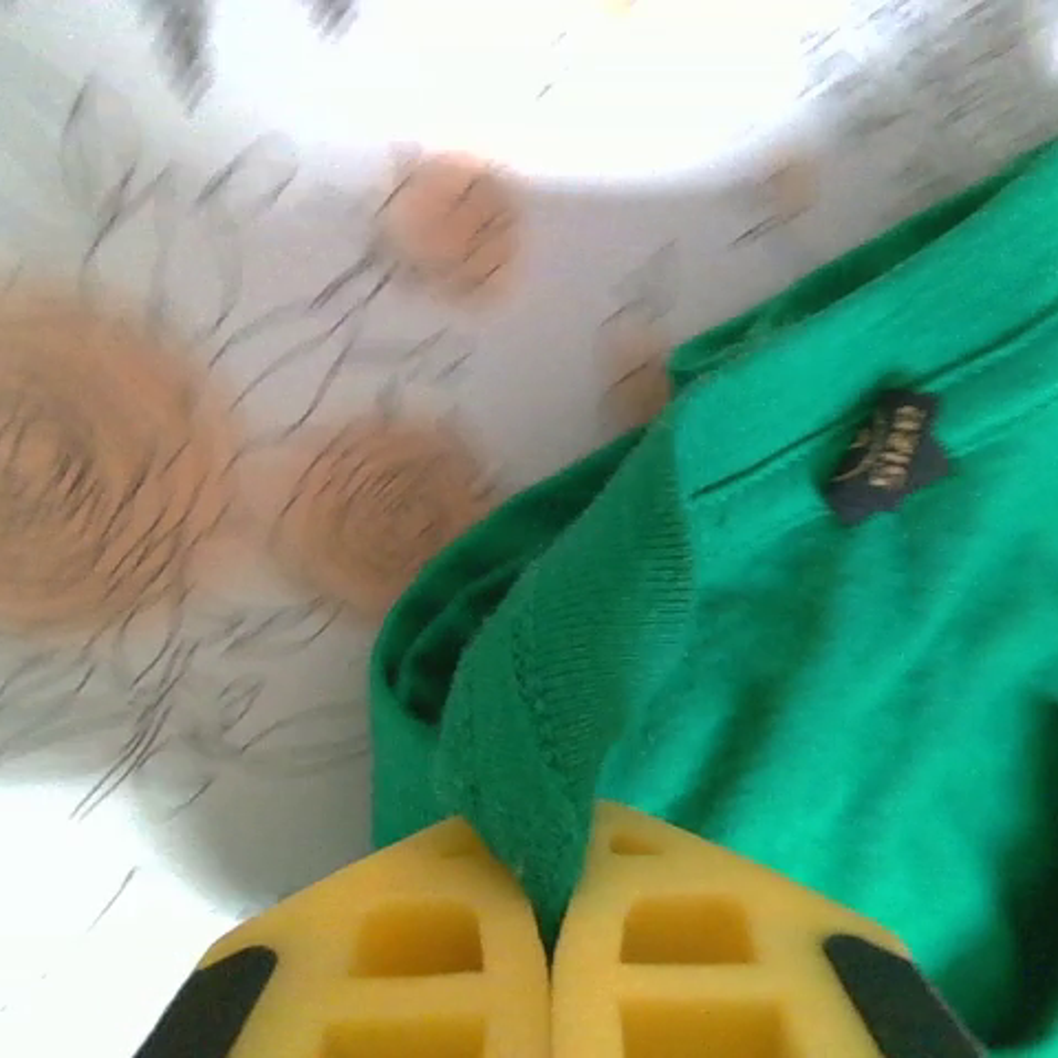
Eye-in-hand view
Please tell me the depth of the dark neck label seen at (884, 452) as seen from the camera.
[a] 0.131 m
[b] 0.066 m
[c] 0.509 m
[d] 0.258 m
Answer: a
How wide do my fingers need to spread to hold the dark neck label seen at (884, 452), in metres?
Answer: 0.013 m
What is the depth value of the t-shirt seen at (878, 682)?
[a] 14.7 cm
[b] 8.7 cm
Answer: a
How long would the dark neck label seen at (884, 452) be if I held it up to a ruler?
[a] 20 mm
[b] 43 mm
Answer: a
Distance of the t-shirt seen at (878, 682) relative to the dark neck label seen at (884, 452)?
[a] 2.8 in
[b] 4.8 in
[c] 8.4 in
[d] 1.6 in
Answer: d
